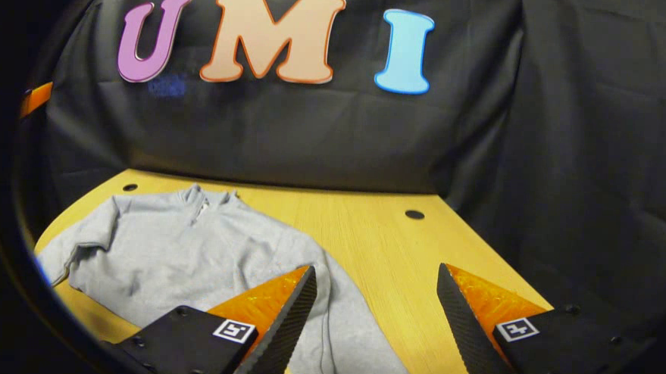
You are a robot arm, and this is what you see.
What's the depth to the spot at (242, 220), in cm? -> 51.1 centimetres
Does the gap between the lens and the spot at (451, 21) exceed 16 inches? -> yes
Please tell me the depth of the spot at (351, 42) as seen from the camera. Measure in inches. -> 22.4 inches
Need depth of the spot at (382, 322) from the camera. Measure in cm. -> 30.6 centimetres
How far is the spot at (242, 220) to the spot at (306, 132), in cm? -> 32.7 centimetres
